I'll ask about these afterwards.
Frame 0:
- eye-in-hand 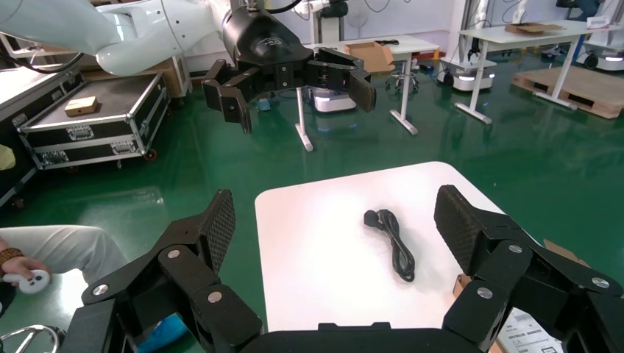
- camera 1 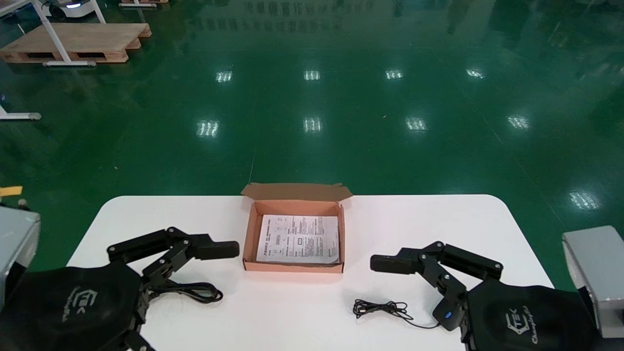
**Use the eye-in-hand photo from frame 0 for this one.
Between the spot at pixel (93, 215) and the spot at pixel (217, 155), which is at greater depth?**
The spot at pixel (217, 155).

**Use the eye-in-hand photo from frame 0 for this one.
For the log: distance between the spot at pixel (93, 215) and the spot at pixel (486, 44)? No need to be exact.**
3.2 m.

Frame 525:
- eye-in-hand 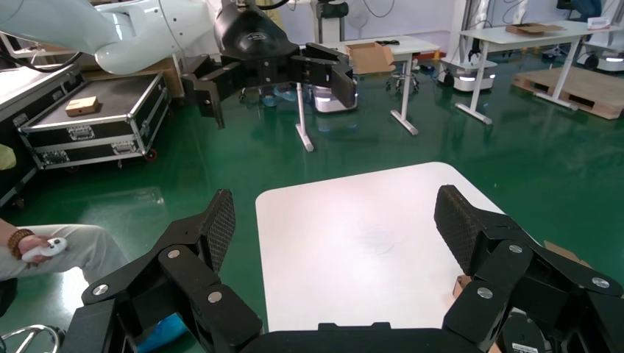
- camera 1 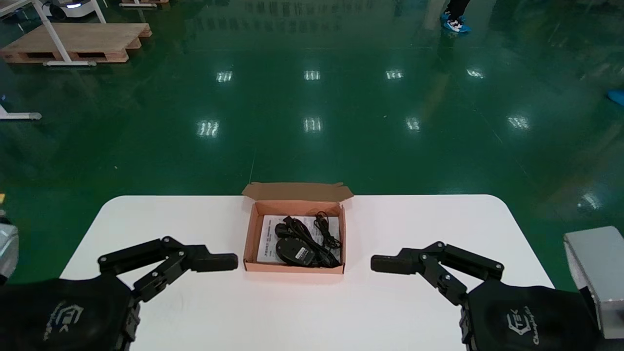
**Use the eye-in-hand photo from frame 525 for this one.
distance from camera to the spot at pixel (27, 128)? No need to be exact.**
2.2 m.

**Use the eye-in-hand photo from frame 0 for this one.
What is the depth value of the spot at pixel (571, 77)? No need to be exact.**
3.5 m.

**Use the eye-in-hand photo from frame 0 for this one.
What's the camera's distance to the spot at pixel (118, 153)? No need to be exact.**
2.4 m.

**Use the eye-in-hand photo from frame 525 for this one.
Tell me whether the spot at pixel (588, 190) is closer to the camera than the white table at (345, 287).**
No.

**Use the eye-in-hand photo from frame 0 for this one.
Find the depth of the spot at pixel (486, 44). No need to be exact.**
2.6 m.

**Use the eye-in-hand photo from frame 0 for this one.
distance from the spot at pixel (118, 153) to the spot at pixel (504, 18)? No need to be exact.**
4.6 m.

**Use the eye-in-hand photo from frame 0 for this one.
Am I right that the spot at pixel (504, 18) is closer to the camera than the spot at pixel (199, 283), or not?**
No.

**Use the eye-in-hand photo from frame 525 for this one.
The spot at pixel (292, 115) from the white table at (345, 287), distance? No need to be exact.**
2.8 m.

